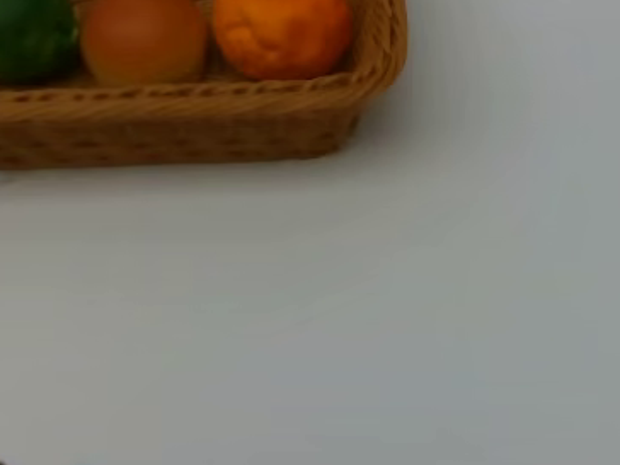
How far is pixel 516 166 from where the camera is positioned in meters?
0.536

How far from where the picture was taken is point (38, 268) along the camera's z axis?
516 mm

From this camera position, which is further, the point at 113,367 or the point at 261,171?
the point at 261,171

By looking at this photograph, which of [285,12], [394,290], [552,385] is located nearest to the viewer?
[552,385]

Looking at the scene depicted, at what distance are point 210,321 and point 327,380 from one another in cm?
6.7

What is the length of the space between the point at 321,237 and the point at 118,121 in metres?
0.112

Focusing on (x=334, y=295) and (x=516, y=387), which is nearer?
(x=516, y=387)

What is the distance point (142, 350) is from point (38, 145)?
130mm

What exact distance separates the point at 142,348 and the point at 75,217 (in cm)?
9.8

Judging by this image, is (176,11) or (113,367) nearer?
(113,367)

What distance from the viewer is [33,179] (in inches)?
22.09

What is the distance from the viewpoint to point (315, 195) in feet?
1.754

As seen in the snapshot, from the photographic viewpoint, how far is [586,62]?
592 millimetres

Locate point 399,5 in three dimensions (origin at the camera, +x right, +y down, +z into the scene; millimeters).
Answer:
(46, -117, 529)

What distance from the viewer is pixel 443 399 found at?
0.441 metres

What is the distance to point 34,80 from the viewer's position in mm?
592

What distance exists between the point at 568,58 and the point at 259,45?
18.4 centimetres

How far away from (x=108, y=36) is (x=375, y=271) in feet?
0.627

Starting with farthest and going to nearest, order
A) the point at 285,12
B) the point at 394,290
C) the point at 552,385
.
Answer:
the point at 285,12 → the point at 394,290 → the point at 552,385

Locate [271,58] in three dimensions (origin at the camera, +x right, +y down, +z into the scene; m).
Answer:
(-0.020, -0.092, 0.550)

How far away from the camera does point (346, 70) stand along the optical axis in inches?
22.59

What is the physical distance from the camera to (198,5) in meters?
0.586

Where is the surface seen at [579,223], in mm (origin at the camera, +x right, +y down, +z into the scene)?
(134, -4, 504)
